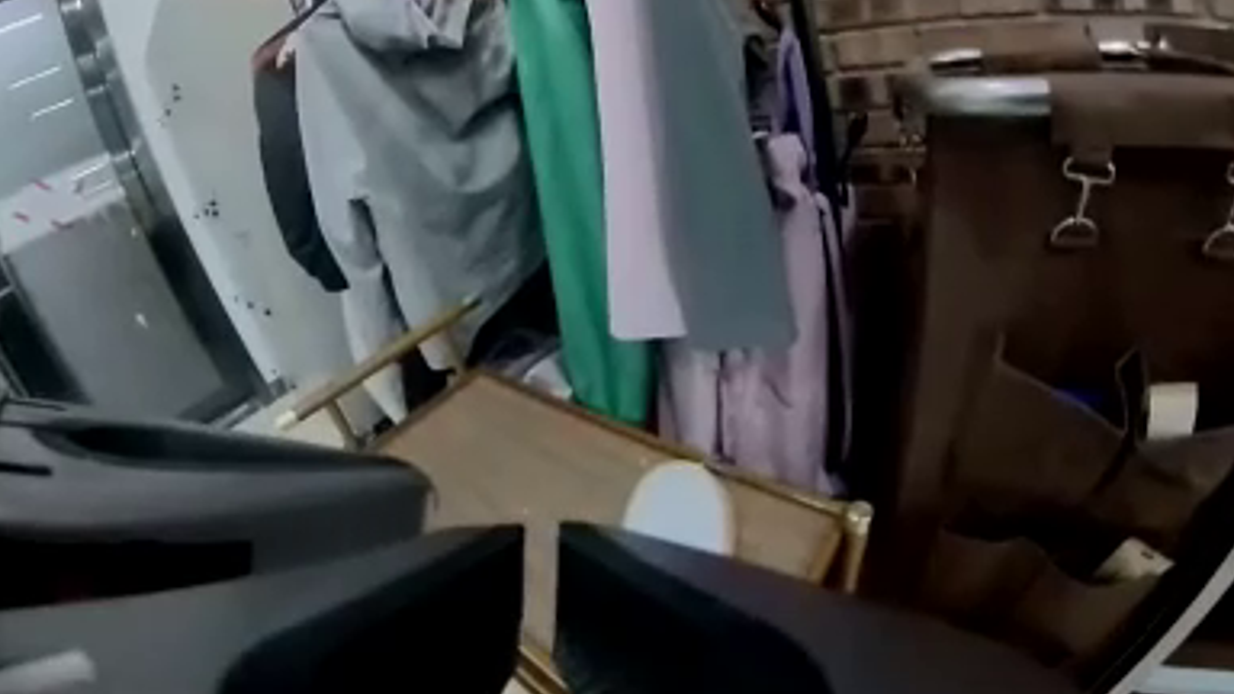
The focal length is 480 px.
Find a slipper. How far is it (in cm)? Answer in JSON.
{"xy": [682, 509], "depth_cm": 46.6}
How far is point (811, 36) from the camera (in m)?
0.475
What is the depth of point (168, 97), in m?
1.482
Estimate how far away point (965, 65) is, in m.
0.470
